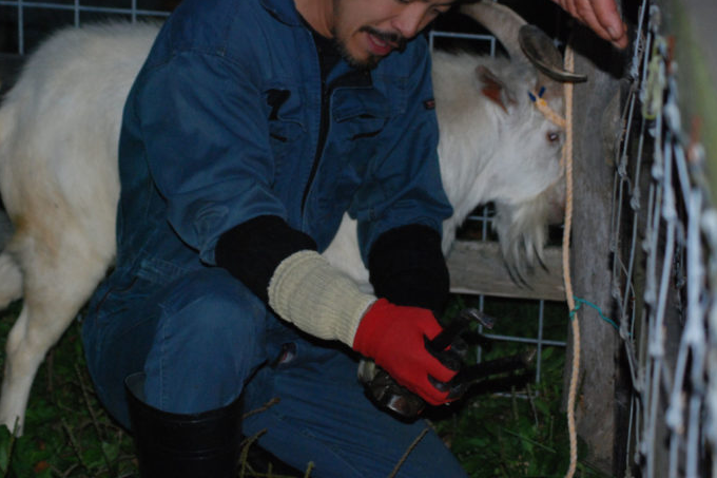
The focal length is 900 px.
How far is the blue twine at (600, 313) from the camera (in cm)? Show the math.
Edge pixels: (569, 312), (620, 326)
True span ≈ 15.3 cm
Span in the image = √((620 − 569)² + (326 − 312)²) = 53 px
Depth = focal length × true span ÷ span in the image = 900 × 15.3 ÷ 53 = 259.8 cm
